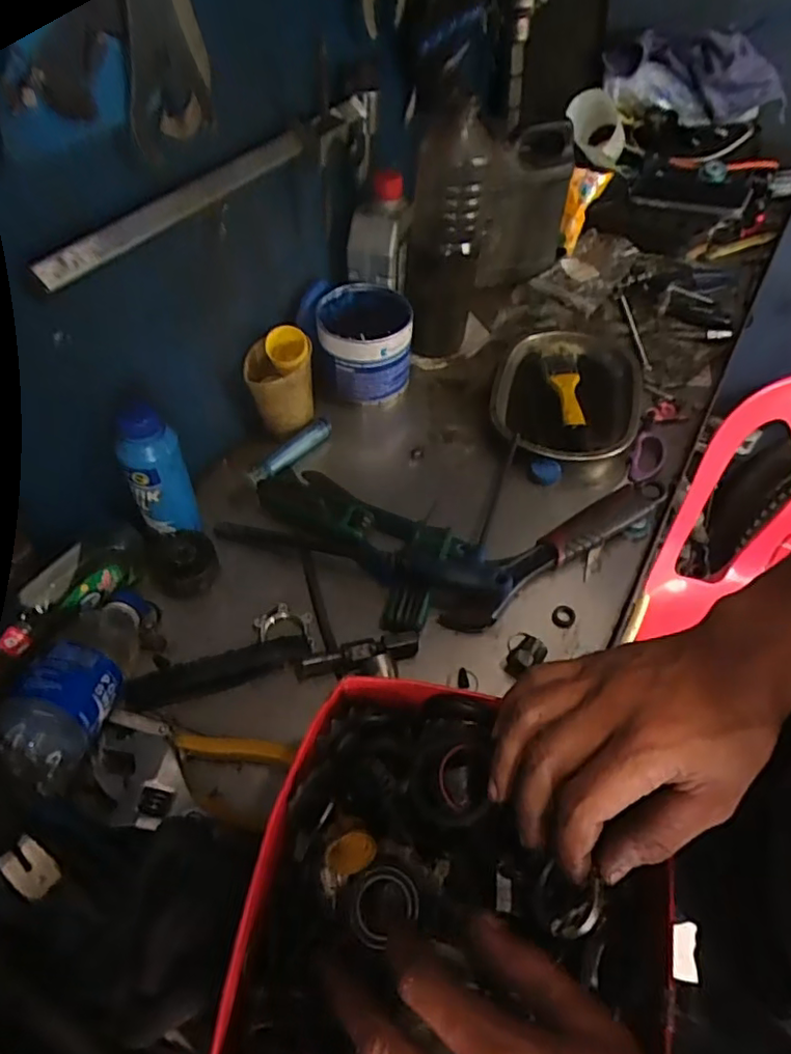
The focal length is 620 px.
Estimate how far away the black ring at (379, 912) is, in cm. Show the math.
Opposite edges: (381, 863), (381, 950)
Real size ≈ 4.5 cm
Apparent size = 950 − 863 = 87 px
Depth = focal length × real size ÷ apparent size = 620 × 4.5 ÷ 87 = 32.1 cm
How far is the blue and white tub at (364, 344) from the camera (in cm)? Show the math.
Opposite edges: (362, 283), (362, 405)
Real size ≈ 13.6 cm
Apparent size = 405 − 283 = 122 px
Depth = focal length × real size ÷ apparent size = 620 × 13.6 ÷ 122 = 69.1 cm
